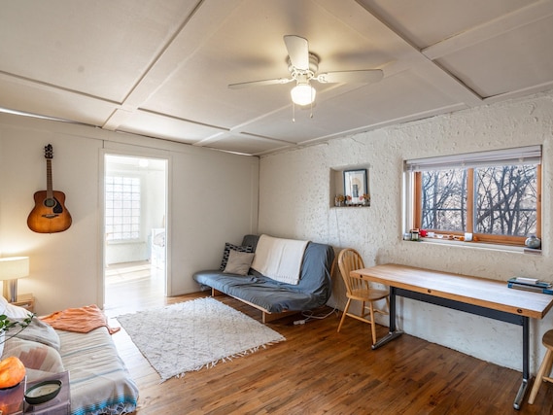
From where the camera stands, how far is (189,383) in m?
2.23

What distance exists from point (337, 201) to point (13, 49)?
3.35m

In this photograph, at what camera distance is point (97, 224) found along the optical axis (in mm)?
3765

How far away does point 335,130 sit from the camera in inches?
137

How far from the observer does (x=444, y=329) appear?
274 centimetres

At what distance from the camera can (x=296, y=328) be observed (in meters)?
3.25

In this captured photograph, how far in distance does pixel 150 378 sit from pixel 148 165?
17.5ft

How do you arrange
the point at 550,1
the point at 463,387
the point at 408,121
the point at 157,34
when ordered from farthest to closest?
the point at 408,121 > the point at 463,387 > the point at 157,34 > the point at 550,1

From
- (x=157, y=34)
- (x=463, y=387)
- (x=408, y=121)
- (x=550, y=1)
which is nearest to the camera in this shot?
(x=550, y=1)

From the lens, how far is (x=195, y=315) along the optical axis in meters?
3.54

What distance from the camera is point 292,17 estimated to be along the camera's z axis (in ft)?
4.74

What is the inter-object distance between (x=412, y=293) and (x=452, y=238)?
80 centimetres

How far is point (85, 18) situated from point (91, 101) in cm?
140

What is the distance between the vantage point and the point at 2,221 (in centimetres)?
319

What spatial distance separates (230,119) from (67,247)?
8.31ft

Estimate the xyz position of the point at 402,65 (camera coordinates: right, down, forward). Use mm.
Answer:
(847, -949, 1873)

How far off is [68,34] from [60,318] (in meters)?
2.41

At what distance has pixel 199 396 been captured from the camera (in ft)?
6.82

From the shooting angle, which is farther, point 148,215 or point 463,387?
point 148,215

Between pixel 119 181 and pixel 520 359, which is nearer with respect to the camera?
pixel 520 359

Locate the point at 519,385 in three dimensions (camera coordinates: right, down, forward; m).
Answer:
(1.87, 1.37, 2.12)

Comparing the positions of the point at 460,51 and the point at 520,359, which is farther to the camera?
the point at 520,359

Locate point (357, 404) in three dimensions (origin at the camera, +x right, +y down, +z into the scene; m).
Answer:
(0.56, 1.37, 1.95)
